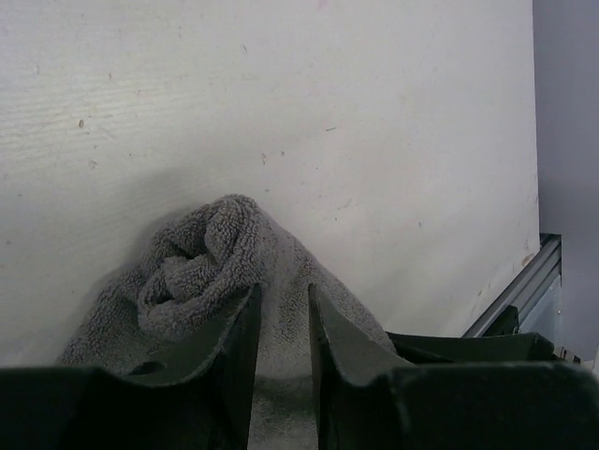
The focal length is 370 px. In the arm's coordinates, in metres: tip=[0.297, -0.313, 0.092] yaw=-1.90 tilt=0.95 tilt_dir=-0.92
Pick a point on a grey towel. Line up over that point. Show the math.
Grey towel: at (226, 247)
Spot straight below the gripper: (203, 258)
Error right in the picture ≈ -0.011 m (as if seen from straight overhead; perspective puts the point's pixel right of the landing spot)
Error up in the picture ≈ 0.014 m
Picture right, in the arm's axes = (cos(yaw), sin(yaw)) = (cos(-1.90), sin(-1.90)) = (-0.323, -0.946)
Picture up, in the arm's axes = (-sin(yaw), cos(yaw)) = (0.946, -0.323)
Move = error right * picture right + error up * picture up = -0.011 * (-0.323, -0.946) + 0.014 * (0.946, -0.323) = (0.017, 0.006) m
Target = tip + move = (0.297, -0.313) + (0.017, 0.006) = (0.314, -0.307) m
Length of the move = sqrt(0.017^2 + 0.006^2) = 0.018 m
Lined up before the move (within 0.02 m)? 0.018 < 0.02, so yes
